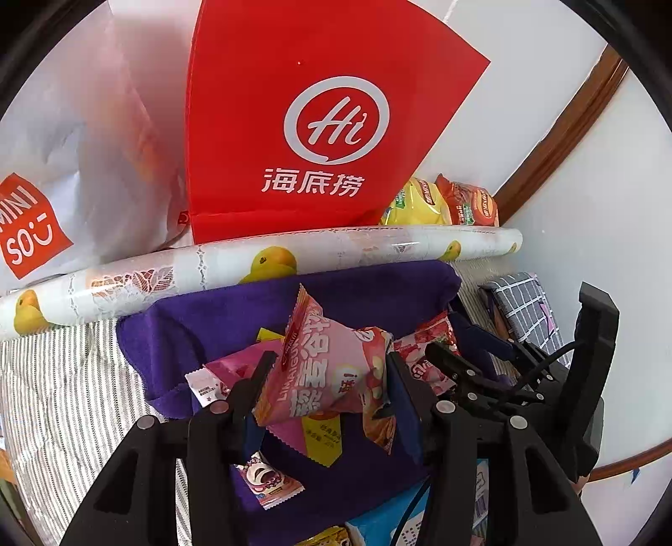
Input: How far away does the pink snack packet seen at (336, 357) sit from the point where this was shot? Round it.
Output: 0.10 m
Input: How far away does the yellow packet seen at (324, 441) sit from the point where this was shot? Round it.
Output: 0.15 m
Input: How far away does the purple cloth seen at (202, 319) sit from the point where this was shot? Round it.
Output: 0.19 m
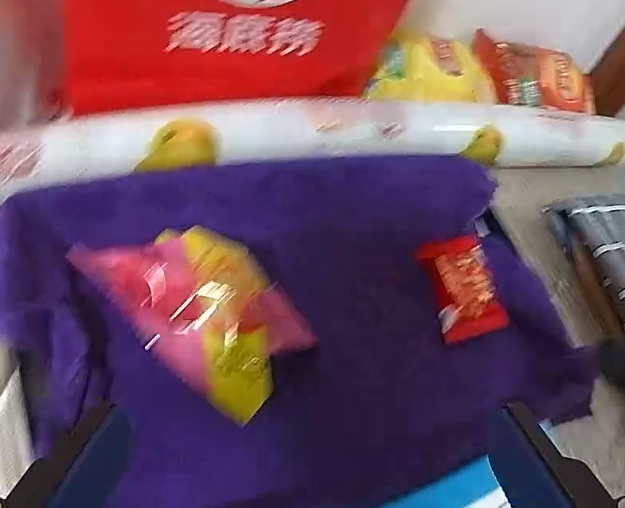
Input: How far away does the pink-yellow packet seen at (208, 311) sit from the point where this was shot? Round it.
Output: 0.21 m
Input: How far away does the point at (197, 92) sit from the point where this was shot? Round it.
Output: 0.32 m
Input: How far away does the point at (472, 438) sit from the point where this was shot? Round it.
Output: 0.26 m
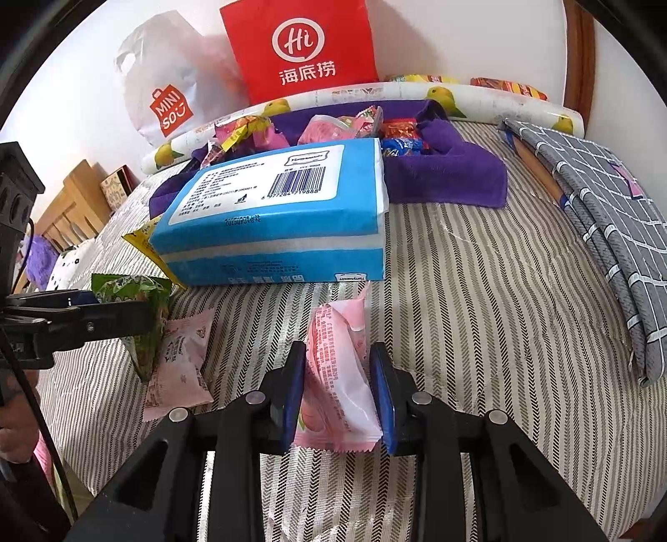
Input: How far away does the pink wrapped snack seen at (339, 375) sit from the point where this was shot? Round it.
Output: 0.09 m
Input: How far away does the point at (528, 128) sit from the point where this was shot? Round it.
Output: 0.21 m
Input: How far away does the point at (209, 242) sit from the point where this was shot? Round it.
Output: 0.14 m
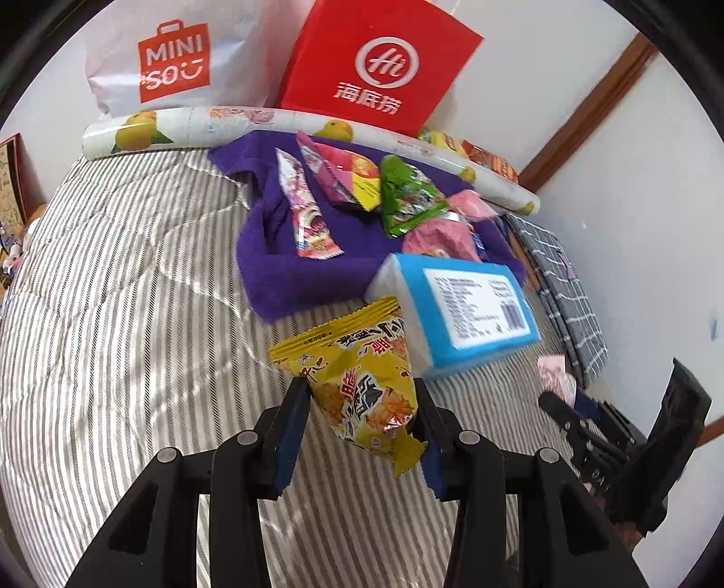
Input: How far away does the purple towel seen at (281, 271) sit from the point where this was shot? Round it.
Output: 0.18 m
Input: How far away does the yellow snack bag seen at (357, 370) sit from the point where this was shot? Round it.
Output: 0.11 m
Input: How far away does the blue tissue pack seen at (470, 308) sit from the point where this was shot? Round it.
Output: 0.20 m
